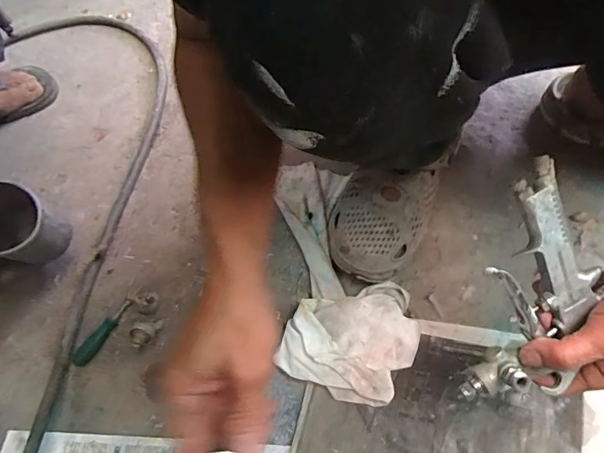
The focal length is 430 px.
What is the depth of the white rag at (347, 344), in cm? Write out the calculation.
Opposite edges: (279, 343), (419, 343)
Actual size parallel to the image plane ≈ 15.2 cm
Size in the image = 419 - 279 = 140 px
Distance from the camera = focal length * actual size / size in the image = 430 * 15.2 / 140 = 46.7 cm
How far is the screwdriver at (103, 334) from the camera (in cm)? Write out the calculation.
Opposite edges: (132, 299), (74, 365)
Actual size parallel to the image plane ≈ 10.3 cm
Size in the image = sqrt((132 - 74)^2 + (365 - 299)^2) = 88 px
Distance from the camera = focal length * actual size / size in the image = 430 * 10.3 / 88 = 50.3 cm
